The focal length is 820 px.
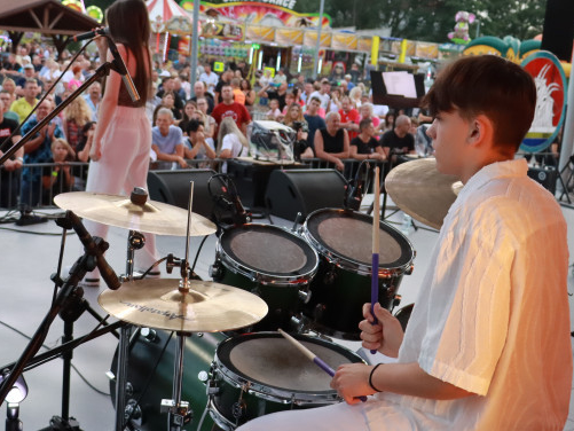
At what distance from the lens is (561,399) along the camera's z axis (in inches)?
81.2

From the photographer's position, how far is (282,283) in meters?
3.36

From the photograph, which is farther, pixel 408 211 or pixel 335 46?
pixel 335 46

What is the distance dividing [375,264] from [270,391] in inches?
25.4

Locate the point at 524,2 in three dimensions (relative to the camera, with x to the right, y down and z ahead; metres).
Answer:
(17.20, -15.42, 60.86)

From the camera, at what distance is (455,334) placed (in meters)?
1.86

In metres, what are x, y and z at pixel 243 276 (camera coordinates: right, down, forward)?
(-0.18, 0.25, 3.37)

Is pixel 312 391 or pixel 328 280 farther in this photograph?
pixel 328 280

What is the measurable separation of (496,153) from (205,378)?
1454 millimetres

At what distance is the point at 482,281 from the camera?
1857 mm

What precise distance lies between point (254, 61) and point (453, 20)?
1218 inches

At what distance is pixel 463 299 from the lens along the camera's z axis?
6.12ft

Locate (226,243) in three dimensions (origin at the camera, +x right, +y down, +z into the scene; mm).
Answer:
(-263, 122, 3550)

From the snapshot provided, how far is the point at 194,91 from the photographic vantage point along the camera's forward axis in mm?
12878

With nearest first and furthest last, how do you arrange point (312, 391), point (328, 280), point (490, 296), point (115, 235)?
point (490, 296) < point (312, 391) < point (328, 280) < point (115, 235)

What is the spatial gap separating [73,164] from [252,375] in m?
5.80

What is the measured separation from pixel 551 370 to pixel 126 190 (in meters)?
3.63

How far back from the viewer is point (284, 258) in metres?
3.59

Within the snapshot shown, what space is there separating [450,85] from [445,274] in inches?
17.9

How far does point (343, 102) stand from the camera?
1655cm

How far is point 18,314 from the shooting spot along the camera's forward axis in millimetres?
4869

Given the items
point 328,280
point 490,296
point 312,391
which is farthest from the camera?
point 328,280

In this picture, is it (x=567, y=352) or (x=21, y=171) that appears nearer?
(x=567, y=352)
